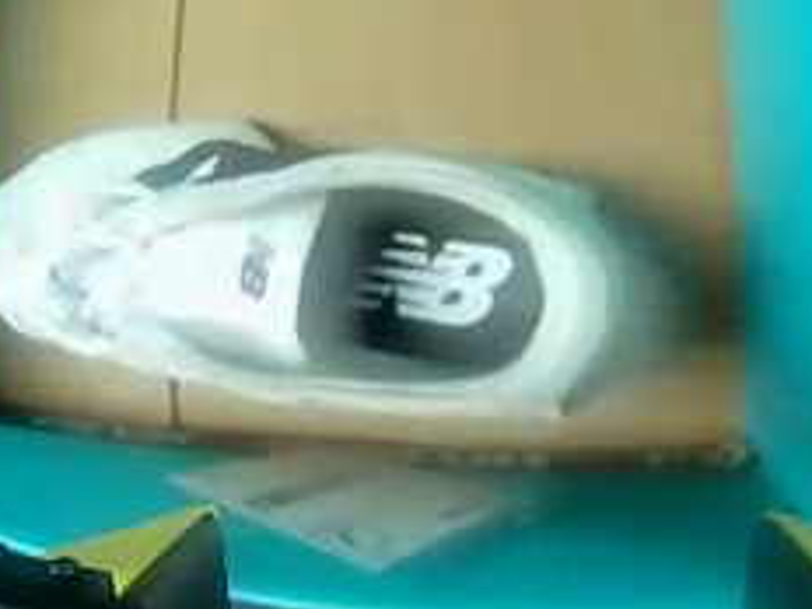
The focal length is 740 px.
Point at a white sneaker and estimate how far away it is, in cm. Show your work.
Pixel: (369, 281)
Edges: (305, 402), (344, 157)
Size in the image = sqrt((344 - 305)**2 + (402 - 157)**2) = 248 px
True size ~ 7.9 cm
Depth = focal length * true size / size in the image = 740 * 7.9 / 248 = 23.6 cm
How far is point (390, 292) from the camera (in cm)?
25.9
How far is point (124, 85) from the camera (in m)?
0.325
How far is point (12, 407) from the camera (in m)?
0.334
